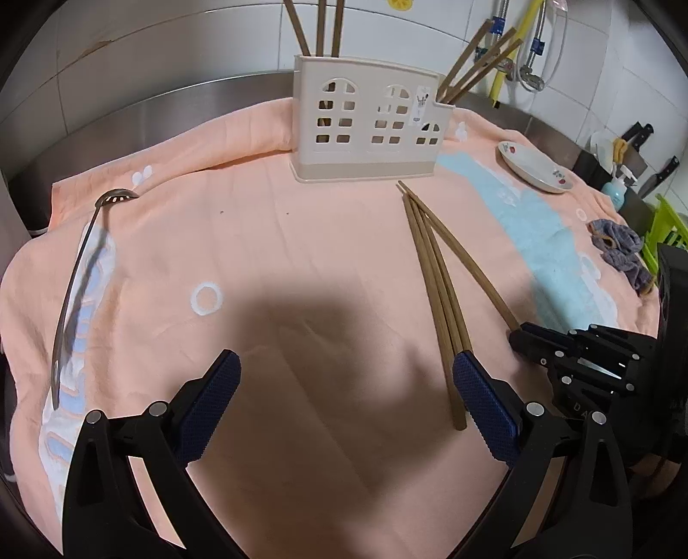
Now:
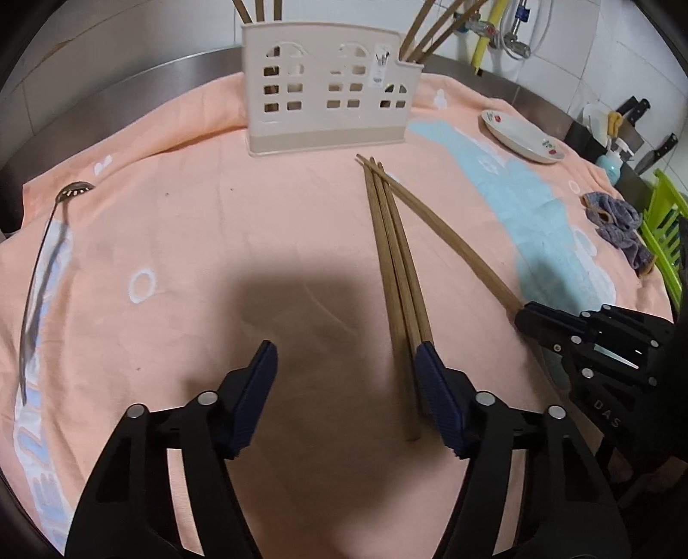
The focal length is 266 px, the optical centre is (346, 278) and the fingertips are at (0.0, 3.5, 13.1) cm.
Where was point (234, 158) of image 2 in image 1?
[283, 182]
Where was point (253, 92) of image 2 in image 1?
[307, 123]
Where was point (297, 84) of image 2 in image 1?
[348, 119]
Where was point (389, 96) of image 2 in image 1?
[425, 134]
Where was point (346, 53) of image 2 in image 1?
[392, 94]
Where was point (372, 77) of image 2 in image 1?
[412, 116]
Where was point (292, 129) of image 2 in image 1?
[338, 159]
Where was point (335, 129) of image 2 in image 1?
[376, 162]
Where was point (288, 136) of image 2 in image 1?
[334, 165]
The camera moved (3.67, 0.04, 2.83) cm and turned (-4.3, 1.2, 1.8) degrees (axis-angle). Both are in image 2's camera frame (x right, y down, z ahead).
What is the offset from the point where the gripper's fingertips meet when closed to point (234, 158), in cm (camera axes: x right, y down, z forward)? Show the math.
Match in image 1: (283, 182)
Lens distortion: too large to triangulate
Depth by eye ≈ 23.8 cm
Right of the camera ≈ -11.6 cm
Down from the camera ≈ -12.5 cm
Offset = (right, down, depth) − fingertips = (-11.6, -12.5, 23.8) − (0.0, 3.5, 13.1) = (-11.6, -16.0, 10.7) cm
Would closing now pinch that exact spot? no
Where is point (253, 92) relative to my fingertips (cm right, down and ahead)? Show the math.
Match in image 1: (307, 123)
Lens distortion: too large to triangulate
Depth by eye ≈ 18.9 cm
Right of the camera ≈ -8.5 cm
Down from the camera ≈ -17.1 cm
Offset = (right, down, depth) − fingertips = (-8.5, -17.1, 18.9) − (0.0, 3.5, 13.1) = (-8.5, -20.6, 5.8) cm
Would closing now pinch that exact spot? no
